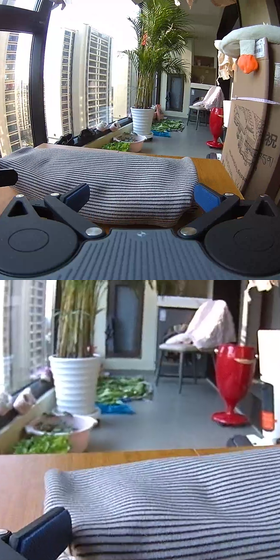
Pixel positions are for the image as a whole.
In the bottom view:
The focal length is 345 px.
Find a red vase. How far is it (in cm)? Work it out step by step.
Location: (233, 383)
Endpoints: (215, 383), (249, 387)
Span in pixels = √((249 - 215)² + (387 - 383)²) = 34 px
Actual span ≈ 22.7 cm
Depth = focal length × actual span / span in pixels = 345 × 22.7 / 34 = 230.3 cm
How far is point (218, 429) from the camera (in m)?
2.196
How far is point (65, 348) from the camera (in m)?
1.939
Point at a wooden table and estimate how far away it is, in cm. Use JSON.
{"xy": [3, 488], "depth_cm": 30.1}
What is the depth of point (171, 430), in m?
2.156
